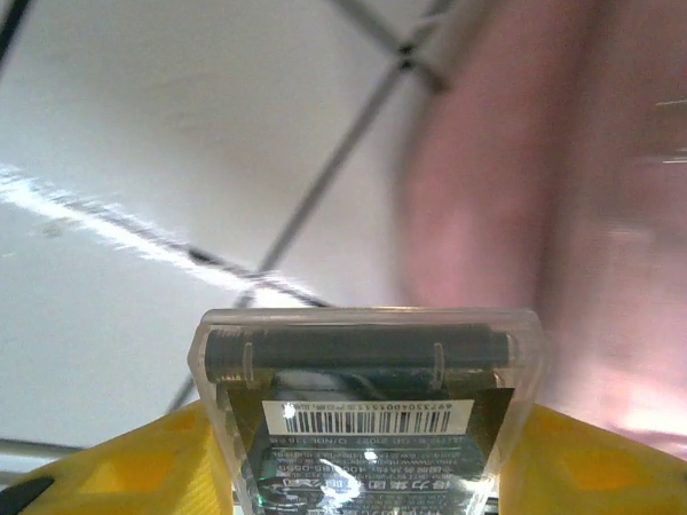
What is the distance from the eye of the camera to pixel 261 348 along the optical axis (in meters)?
0.069

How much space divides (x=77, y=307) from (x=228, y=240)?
0.057 m

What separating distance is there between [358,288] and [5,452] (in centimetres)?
15.4

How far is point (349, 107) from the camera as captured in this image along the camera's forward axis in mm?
161

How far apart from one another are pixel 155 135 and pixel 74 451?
0.330 ft

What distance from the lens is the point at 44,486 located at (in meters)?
0.061

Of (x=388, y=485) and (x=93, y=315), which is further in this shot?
(x=93, y=315)

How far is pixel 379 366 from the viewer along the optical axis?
6.8cm

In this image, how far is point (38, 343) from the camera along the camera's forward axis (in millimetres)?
160

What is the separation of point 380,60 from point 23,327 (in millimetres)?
154

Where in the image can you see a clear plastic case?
(369, 403)

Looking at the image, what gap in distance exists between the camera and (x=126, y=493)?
0.199ft

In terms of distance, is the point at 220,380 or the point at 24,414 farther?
the point at 24,414

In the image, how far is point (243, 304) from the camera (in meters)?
0.185

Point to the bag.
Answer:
(581, 180)

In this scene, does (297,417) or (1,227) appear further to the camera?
(1,227)

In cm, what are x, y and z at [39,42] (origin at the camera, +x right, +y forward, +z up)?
(-8.1, 12.1, 5.7)

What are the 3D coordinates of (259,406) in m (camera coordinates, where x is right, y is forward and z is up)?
(-0.014, 0.073, -0.024)

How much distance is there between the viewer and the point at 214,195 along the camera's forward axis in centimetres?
15.8
